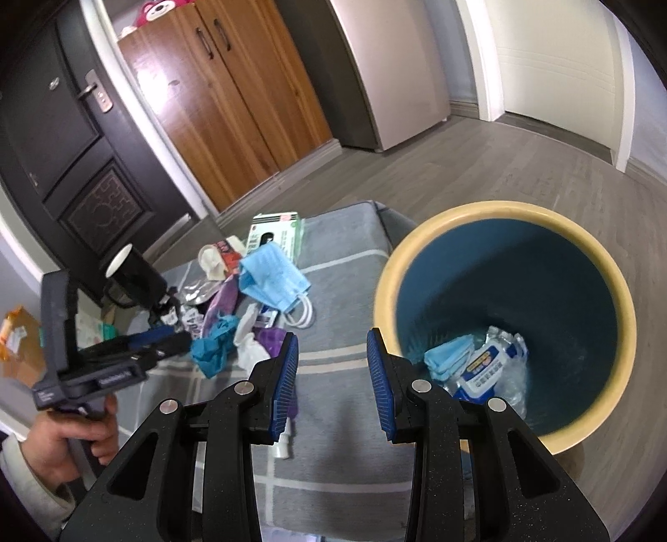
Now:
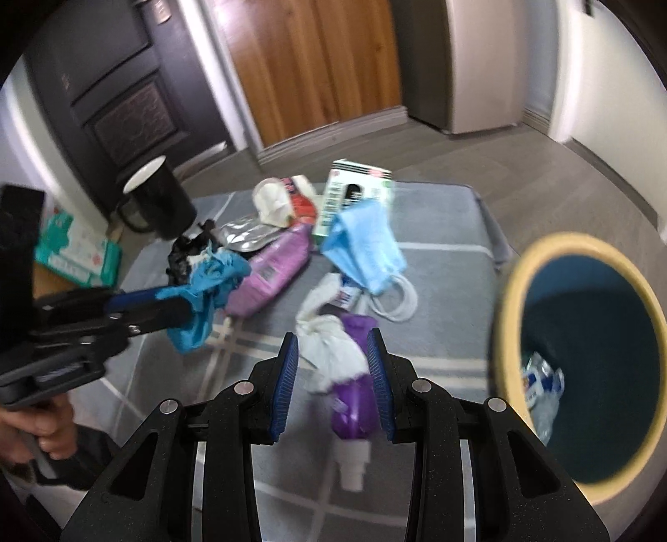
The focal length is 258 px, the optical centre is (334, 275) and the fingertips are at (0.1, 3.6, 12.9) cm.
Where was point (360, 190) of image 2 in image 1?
[272, 236]
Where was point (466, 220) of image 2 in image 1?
[360, 232]
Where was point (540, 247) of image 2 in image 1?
[417, 232]
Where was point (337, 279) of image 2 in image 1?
[253, 307]
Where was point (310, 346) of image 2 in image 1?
[243, 358]
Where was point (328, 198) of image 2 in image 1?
[248, 249]
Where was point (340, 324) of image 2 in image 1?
[257, 339]
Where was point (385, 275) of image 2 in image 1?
[293, 296]
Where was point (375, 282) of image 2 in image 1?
[283, 303]
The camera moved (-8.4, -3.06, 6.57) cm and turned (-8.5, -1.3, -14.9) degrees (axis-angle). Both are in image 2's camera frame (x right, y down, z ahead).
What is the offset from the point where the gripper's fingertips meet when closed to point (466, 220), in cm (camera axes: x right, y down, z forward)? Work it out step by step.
In image 1: (360, 232)
Lens distortion: too large to triangulate
Depth ≈ 25.1 cm
Right of the camera ≈ 14.5 cm
Down from the camera ≈ -6.1 cm
Offset = (right, down, depth) − fingertips = (14.5, -6.1, 25.1) − (0.1, 3.6, 12.9) = (14.4, -9.7, 12.2) cm
Between the fingers? no
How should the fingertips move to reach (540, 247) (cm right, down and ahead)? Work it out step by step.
In image 1: (417, 232)
Lens distortion: too large to triangulate
Depth ≈ 17.8 cm
Right of the camera ≈ 18.9 cm
Down from the camera ≈ -2.6 cm
Offset = (right, down, depth) − fingertips = (18.9, -2.6, 17.8) − (0.1, 3.6, 12.9) = (18.8, -6.2, 4.9) cm
Between the fingers? no
